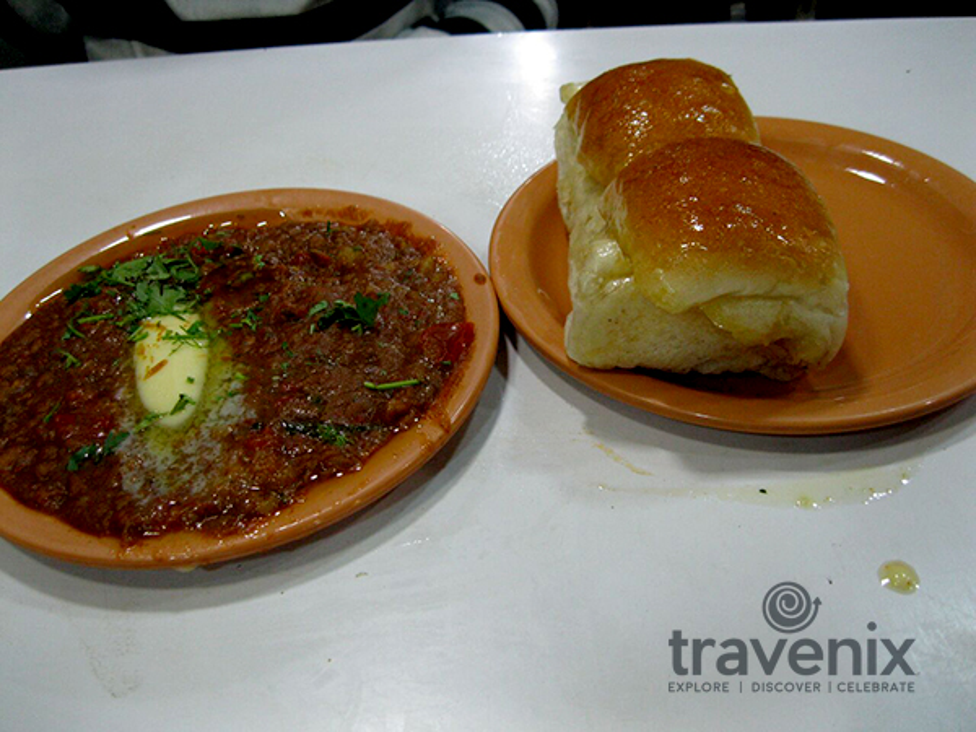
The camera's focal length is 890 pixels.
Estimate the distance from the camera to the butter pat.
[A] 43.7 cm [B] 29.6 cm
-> [B]
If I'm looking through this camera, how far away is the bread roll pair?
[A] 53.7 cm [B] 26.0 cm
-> [B]
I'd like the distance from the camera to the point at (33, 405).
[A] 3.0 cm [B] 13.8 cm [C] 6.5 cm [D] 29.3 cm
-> [D]
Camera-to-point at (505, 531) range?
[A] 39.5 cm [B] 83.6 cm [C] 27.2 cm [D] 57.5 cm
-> [C]
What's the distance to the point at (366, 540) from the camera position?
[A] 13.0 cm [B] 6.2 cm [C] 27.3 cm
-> [C]
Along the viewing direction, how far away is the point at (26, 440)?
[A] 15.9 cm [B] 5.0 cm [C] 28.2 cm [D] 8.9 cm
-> [C]
